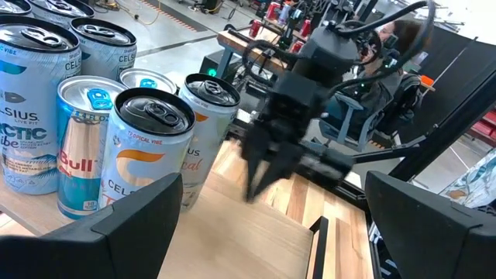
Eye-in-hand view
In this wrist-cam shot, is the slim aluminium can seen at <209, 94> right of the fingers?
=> nope
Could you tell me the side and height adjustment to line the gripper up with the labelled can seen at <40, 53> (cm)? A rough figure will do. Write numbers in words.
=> left: fifteen centimetres; up: five centimetres
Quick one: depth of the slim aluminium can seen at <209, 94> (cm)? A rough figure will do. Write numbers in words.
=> twenty-two centimetres
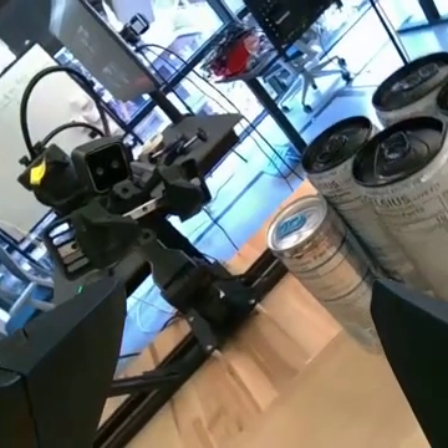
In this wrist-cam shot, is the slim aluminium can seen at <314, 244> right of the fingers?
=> yep
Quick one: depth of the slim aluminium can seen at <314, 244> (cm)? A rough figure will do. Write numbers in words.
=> twenty-seven centimetres
